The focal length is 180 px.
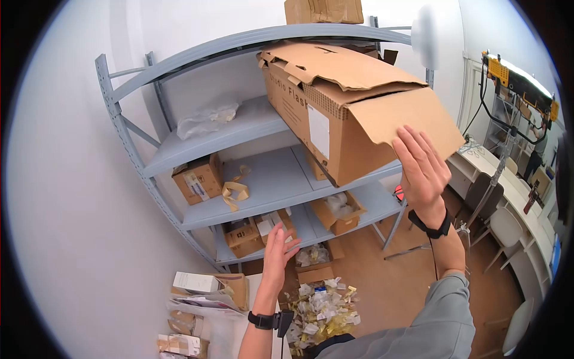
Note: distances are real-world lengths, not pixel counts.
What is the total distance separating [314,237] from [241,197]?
1.815 feet

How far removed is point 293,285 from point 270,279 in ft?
4.260

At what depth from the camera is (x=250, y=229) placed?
3.519ft

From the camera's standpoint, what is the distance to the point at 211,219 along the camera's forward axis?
32.75 inches

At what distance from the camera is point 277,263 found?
1.115ft

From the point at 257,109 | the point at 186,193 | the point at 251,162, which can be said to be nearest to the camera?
the point at 257,109

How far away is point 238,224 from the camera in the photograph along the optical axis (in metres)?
1.143

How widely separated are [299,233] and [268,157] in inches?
21.43

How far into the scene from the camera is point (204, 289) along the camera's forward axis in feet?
2.233

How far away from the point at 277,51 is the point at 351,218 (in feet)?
3.096

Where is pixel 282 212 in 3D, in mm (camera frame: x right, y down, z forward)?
(-42, 214, 1144)

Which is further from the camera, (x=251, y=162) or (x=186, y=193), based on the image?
(x=251, y=162)

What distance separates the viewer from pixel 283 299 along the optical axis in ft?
4.485

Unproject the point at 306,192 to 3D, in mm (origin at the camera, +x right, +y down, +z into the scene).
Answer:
(84, 68, 894)

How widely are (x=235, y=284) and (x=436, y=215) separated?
2.924 feet

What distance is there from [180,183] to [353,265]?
62.83 inches

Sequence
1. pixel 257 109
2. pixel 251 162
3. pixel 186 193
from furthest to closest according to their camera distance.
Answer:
pixel 251 162, pixel 186 193, pixel 257 109

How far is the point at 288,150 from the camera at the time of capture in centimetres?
124.9

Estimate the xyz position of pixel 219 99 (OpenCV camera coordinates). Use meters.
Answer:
(-0.370, -0.422, 0.873)

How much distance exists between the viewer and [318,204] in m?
1.141

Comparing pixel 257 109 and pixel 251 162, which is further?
pixel 251 162

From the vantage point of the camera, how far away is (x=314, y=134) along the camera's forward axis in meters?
0.393
